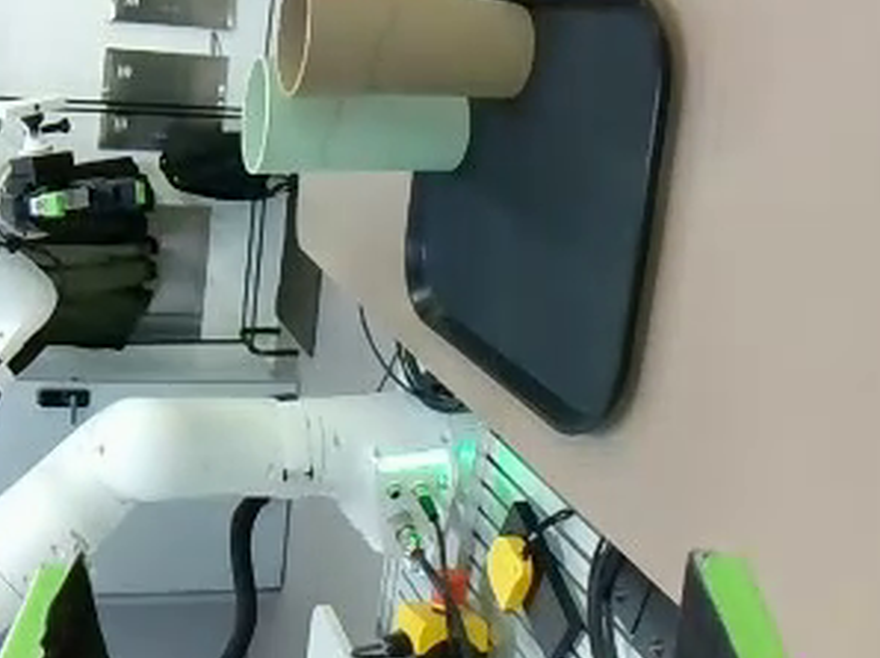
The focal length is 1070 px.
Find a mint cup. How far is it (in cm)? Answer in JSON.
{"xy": [367, 131], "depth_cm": 75.0}
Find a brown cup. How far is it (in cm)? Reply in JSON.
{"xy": [352, 30], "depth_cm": 63.6}
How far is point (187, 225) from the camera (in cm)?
460.7
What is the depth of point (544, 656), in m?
0.954
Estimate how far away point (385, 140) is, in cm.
76.1
